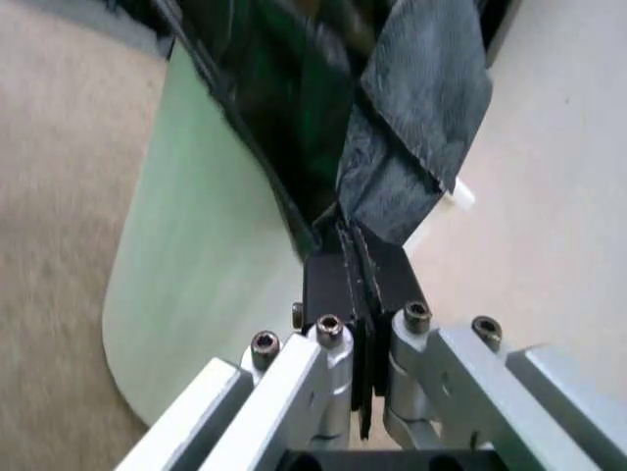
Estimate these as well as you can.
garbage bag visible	True
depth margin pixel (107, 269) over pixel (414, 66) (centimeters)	23
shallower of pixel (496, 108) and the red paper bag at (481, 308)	Not in this picture
